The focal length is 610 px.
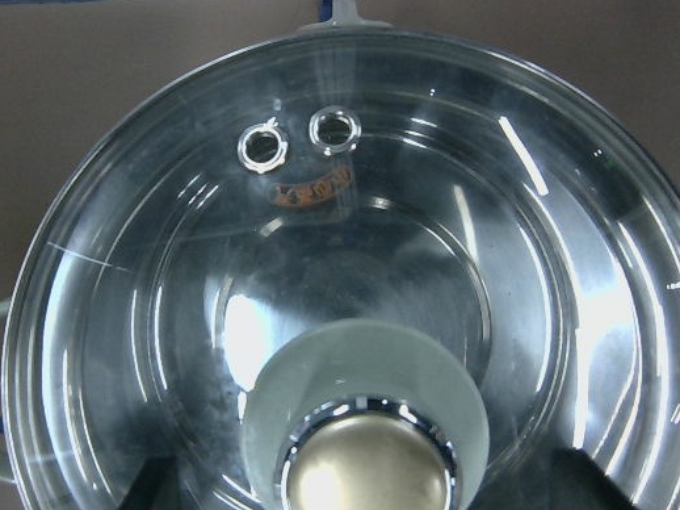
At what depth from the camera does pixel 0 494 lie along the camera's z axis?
349 mm

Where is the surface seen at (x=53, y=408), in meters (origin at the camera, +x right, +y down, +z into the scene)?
(-0.099, 0.053, 0.208)

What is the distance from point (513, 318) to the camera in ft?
0.845

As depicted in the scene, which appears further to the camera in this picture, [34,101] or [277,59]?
[34,101]

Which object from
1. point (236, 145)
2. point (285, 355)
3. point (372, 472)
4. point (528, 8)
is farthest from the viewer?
point (528, 8)

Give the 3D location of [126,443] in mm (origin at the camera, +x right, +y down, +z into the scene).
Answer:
(-81, 72, 230)

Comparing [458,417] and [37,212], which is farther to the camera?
[37,212]

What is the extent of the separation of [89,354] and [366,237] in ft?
0.392

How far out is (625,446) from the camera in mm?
222

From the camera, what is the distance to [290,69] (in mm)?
199

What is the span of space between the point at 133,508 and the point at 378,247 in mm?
167

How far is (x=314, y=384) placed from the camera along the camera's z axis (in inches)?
6.04

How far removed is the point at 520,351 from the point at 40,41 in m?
0.287

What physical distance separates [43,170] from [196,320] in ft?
0.465

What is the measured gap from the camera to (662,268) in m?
0.203

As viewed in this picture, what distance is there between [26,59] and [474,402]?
0.291m

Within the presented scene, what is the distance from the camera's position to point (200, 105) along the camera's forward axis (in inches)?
7.89

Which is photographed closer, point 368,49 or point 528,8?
point 368,49

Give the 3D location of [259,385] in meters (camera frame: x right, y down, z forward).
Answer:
(-0.022, 0.036, 0.167)

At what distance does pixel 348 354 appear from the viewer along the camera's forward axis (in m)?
0.158

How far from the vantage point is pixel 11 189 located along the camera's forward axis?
1.069 feet

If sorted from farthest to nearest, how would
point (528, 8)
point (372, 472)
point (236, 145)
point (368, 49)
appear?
point (528, 8)
point (236, 145)
point (368, 49)
point (372, 472)
